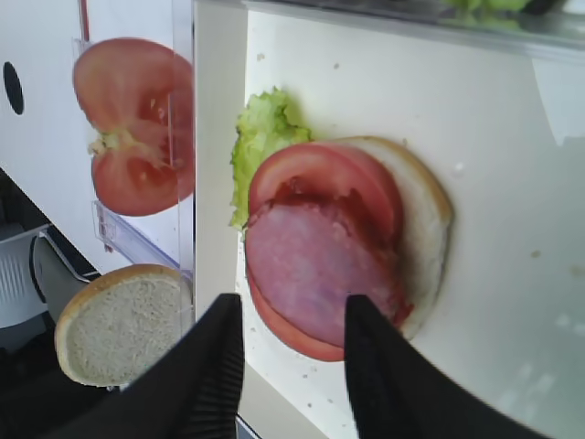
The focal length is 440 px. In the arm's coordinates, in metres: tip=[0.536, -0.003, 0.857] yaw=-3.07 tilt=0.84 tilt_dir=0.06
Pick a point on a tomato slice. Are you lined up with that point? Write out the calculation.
Tomato slice: pixel (321, 183)
Spot straight below the gripper: (395, 273)
Error right in the image ≈ -0.033 m
Error up in the image ≈ 0.023 m
Image right, in the arm's axes = (cos(yaw), sin(yaw)) = (cos(-3.07), sin(-3.07)) = (-0.997, -0.072)
Image up, in the arm's axes = (-sin(yaw), cos(yaw)) = (0.072, -0.997)
Move = error right × image right + error up × image up = -0.033 × (-0.997, -0.072) + 0.023 × (0.072, -0.997) = (0.035, -0.021) m
Target = tip + move = (0.536, -0.003) + (0.035, -0.021) = (0.571, -0.024) m
Distance to move = √(0.035² + (-0.021)²) = 0.041 m
Lined up (within 0.02 m)? 0.041 ≥ 0.02, so no
